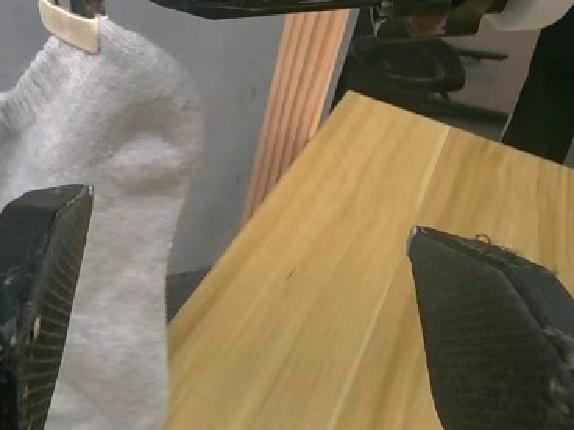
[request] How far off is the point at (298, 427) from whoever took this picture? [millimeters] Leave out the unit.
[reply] 339
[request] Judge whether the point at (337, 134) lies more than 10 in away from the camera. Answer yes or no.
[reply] Yes.
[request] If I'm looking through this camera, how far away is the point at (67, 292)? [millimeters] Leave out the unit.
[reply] 84
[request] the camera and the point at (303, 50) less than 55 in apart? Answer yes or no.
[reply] Yes.
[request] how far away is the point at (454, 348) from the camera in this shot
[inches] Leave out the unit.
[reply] 3.6
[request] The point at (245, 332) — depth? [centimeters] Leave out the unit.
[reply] 38.4
